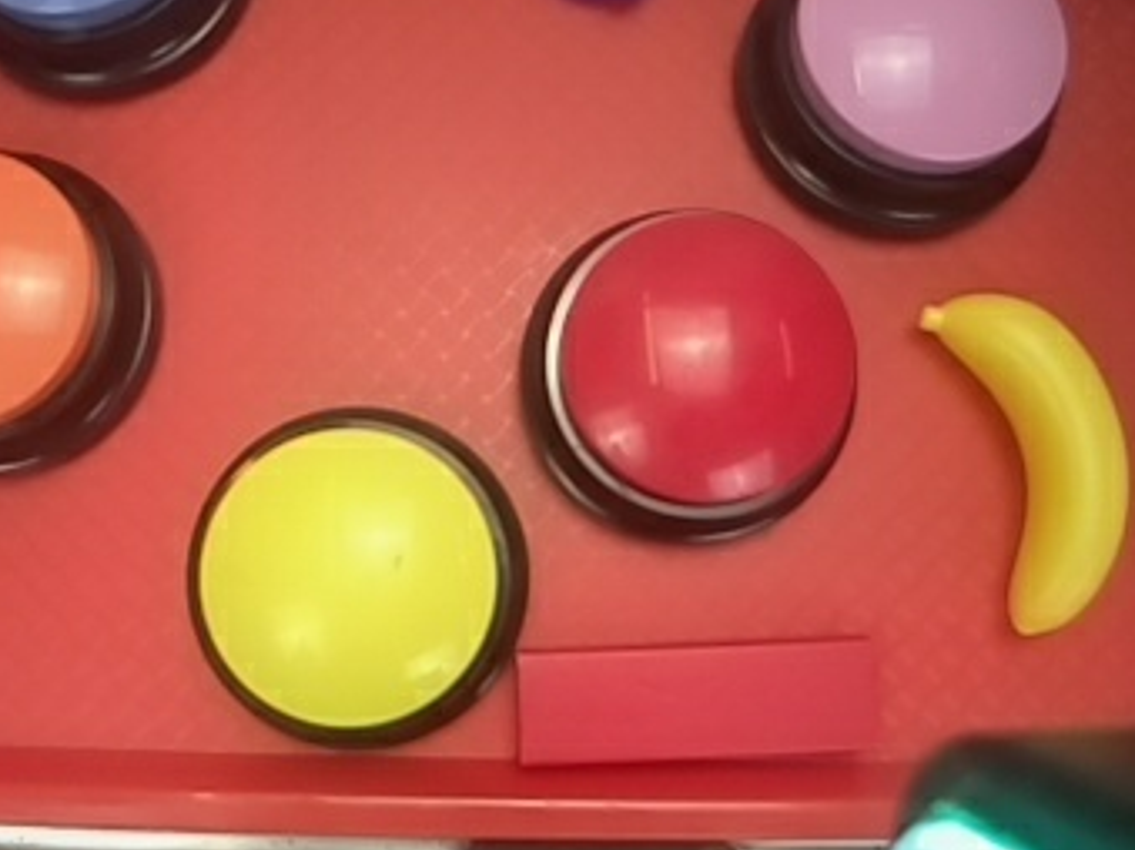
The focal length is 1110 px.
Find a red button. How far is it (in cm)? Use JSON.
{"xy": [701, 363], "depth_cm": 26.5}
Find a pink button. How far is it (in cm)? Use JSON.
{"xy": [925, 35], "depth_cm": 27.0}
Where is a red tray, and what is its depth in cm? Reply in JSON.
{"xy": [487, 202], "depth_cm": 30.0}
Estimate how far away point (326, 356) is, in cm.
29.5
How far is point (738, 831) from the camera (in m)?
0.278
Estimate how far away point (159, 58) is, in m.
0.295
